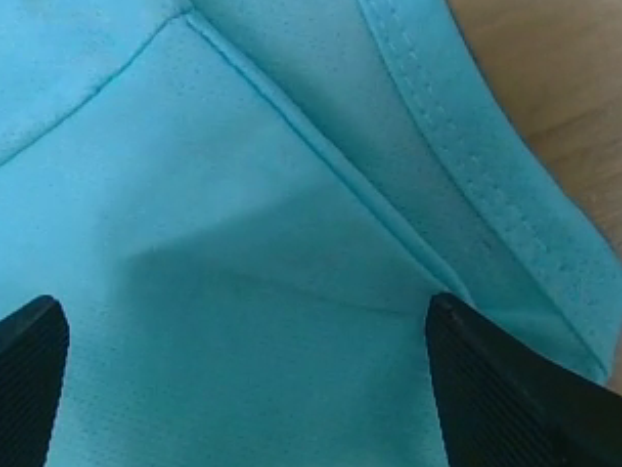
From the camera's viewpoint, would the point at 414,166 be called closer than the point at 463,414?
No

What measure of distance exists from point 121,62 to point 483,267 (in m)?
0.081

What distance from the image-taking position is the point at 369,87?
0.487ft

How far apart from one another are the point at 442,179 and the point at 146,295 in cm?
6.7

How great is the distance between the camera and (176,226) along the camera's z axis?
0.164 m

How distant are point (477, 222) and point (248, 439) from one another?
0.066 m

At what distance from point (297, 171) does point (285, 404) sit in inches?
1.92

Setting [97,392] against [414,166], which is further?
[97,392]

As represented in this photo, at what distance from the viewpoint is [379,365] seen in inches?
6.30

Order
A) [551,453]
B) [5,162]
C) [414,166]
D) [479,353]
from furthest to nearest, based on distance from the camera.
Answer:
[5,162] → [414,166] → [479,353] → [551,453]

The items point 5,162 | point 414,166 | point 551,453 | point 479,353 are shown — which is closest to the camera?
point 551,453

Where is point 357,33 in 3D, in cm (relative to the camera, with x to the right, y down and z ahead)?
(0.8, -3.7, 14.7)

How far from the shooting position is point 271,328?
0.165 meters

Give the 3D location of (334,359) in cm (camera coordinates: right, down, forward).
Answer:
(0.5, 2.5, 16.2)

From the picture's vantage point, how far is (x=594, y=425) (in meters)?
0.088

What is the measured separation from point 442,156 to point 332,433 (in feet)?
0.198

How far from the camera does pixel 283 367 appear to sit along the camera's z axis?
0.542 ft

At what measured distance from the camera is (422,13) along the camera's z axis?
0.143 metres

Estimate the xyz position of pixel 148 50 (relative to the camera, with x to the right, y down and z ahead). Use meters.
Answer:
(-0.032, -0.036, 0.156)

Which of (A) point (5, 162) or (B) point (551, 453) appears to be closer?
(B) point (551, 453)

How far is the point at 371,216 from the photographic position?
0.501ft

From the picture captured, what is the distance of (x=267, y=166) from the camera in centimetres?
15.5

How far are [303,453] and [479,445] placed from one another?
0.187 ft
